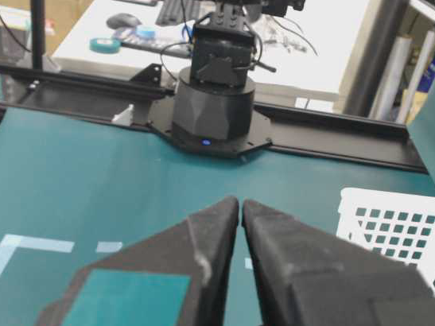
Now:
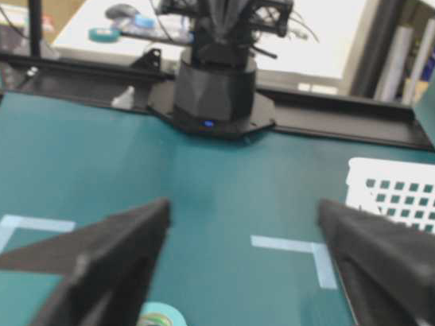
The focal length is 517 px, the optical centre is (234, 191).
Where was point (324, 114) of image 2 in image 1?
[319, 132]
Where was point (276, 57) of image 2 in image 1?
[275, 71]
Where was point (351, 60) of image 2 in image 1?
[350, 69]
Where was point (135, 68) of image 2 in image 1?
[135, 83]
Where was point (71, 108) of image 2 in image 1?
[71, 124]
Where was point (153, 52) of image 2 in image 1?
[154, 67]
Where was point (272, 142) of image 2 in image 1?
[267, 162]
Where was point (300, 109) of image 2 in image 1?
[296, 127]
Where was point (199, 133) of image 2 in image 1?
[196, 151]
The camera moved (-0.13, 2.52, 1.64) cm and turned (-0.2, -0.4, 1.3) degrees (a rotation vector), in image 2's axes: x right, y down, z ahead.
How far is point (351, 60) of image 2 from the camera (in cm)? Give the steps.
Same point in image 1: (350, 69)
Lens distortion: small
Corrected for the turn = (350, 69) rotated by (0.2, 0.4, -1.3) degrees = (351, 64)
Shift in y = 64 - 60 = 4 px, too small to triangulate
Depth by eye ≈ 281.1 cm
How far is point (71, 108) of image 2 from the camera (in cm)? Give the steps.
Same point in image 1: (71, 124)
Lens distortion: small
Corrected for the turn = (71, 124) rotated by (0.2, 0.4, -1.3) degrees = (73, 126)
Shift in y = 126 - 108 = 18 px
Pixels from centre = 126 - 191 = -65 px
Depth = (focal length · move down - pixels from centre · move ahead) / shift = (517 · 2.52 - (-65) · 1.64) / 18 = (1302.84 - (-106.6)) / 18 = 1409.44 / 18 = 78.3 cm
